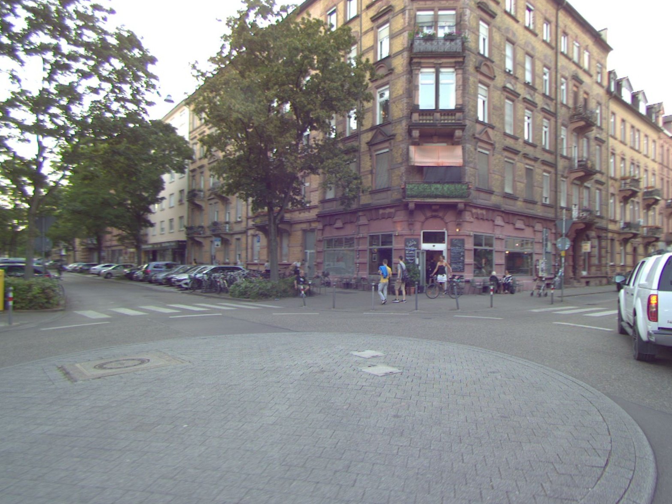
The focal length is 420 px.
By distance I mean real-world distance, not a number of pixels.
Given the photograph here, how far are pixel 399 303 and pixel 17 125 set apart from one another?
1382cm

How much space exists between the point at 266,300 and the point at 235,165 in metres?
7.57

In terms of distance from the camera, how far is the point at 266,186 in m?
21.8

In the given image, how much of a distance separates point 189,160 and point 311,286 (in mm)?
29248

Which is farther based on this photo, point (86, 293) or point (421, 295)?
point (86, 293)

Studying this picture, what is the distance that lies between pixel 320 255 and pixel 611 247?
25.7m

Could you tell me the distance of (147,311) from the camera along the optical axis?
13.5 metres

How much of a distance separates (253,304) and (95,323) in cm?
595

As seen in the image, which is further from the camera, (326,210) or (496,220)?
(326,210)

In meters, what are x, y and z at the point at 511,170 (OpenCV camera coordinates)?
(10.36, -4.64, 24.36)

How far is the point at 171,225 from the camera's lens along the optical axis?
51.6 metres

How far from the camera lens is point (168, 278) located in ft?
96.4

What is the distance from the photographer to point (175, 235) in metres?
50.7

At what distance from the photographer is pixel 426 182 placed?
20.5 metres

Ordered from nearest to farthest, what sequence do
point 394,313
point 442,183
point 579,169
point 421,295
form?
point 394,313 < point 421,295 < point 442,183 < point 579,169

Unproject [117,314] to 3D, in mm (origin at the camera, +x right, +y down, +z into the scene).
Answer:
(-6519, 1789, 13137)

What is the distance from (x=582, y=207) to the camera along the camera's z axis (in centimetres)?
2842

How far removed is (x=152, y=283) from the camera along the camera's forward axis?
3226 centimetres

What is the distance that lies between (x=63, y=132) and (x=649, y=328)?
16615mm

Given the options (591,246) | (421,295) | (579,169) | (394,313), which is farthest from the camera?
(591,246)

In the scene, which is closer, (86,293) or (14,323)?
(14,323)

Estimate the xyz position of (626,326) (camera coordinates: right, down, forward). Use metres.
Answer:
(5.46, 1.35, 7.56)

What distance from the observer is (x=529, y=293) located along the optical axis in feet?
67.2
